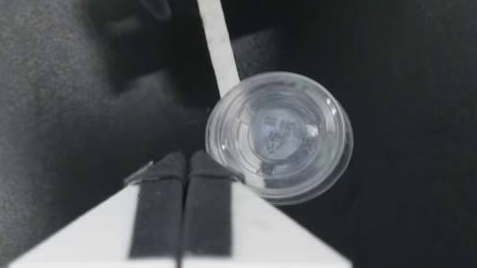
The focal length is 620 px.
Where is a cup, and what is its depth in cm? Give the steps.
Location: (280, 135)
Endpoints: (228, 92), (339, 178)
Apparent size = sqrt((339 - 228)^2 + (178 - 92)^2) = 140 px
True size ≈ 5.0 cm
Depth = focal length * true size / apparent size = 620 * 5.0 / 140 = 22.1 cm
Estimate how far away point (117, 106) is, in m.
0.259
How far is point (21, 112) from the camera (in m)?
0.270
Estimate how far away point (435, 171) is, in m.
0.219
